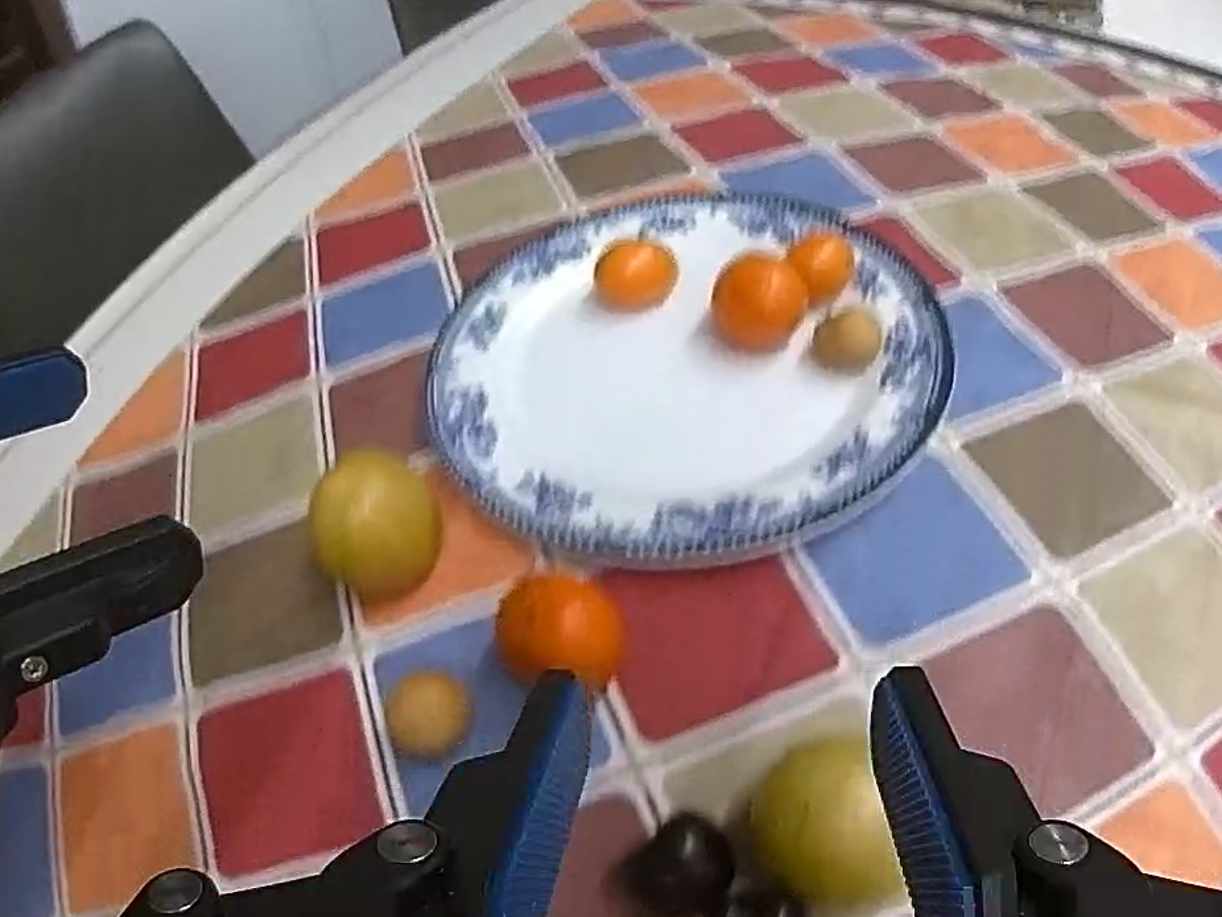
If the orange at (758,297) is ranked as more distant from the camera than the dark round fruit at (677,875), is that ranking wrong or correct?
1. correct
2. wrong
Answer: 1.
If the camera were focused on the dark round fruit at (677,875), would switching to the orange at (758,297) mean focusing nearer?
1. no
2. yes
Answer: 1.
